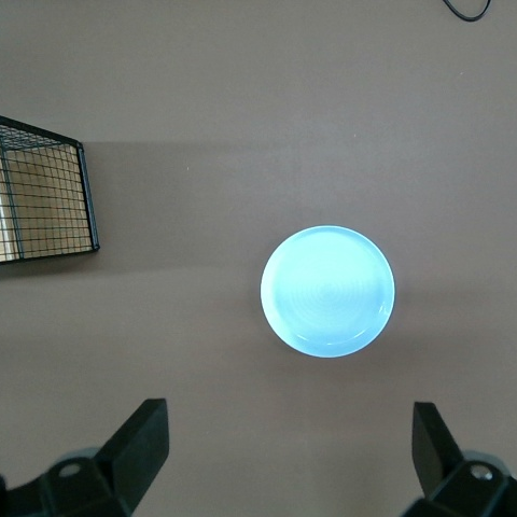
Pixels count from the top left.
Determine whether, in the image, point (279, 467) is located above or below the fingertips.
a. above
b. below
b
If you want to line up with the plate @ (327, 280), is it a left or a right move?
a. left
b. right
b
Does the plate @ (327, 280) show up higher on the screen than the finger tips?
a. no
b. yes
b
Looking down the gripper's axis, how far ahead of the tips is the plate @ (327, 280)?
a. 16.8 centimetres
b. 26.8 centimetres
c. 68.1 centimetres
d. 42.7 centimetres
d
